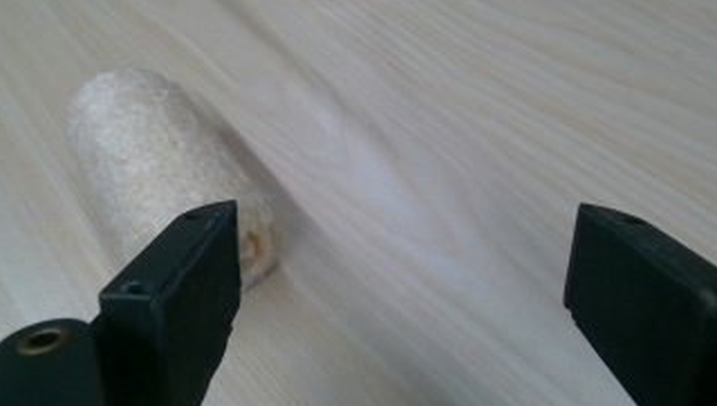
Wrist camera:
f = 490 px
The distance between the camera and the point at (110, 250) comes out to 18.9 centimetres.
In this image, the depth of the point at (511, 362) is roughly 16.3 centimetres.
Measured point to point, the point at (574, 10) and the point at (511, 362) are 18.1 centimetres apart.
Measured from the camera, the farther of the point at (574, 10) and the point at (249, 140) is the point at (574, 10).
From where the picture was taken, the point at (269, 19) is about 25.0 centimetres away.
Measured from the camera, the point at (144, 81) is 17.4 centimetres away.
